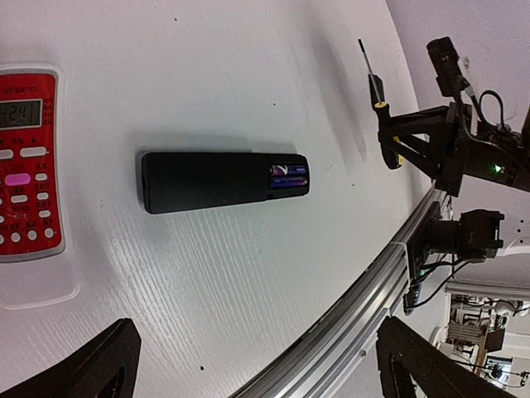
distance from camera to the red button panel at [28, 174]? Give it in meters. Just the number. 0.112
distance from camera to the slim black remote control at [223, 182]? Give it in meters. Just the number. 0.194
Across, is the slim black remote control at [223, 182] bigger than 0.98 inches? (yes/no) yes
